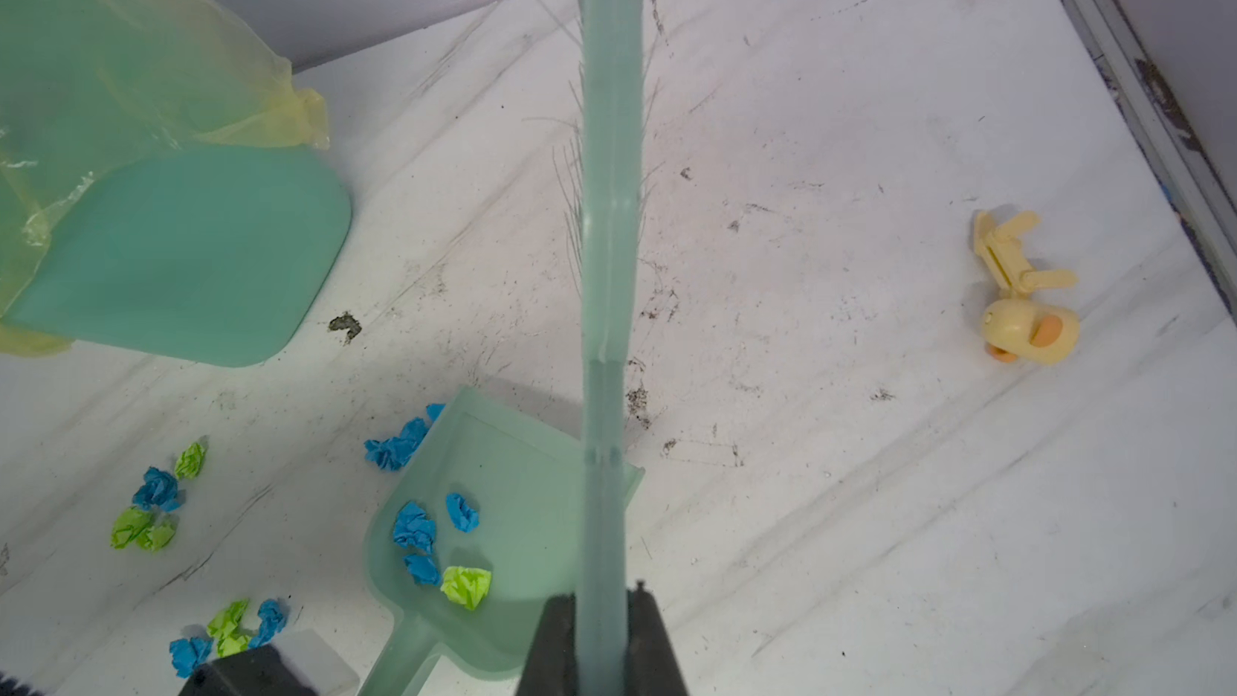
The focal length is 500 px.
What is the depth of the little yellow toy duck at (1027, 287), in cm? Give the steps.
True span ≈ 8.9 cm
Edges: (1020, 212), (1035, 360)
Span in pixels = sqrt((1035 - 1020)^2 + (360 - 212)^2) = 149 px
Depth = focal length * true span / span in pixels = 500 * 8.9 / 149 = 29.9 cm
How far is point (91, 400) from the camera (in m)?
0.463
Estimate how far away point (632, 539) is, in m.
0.328
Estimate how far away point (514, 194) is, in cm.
41.9
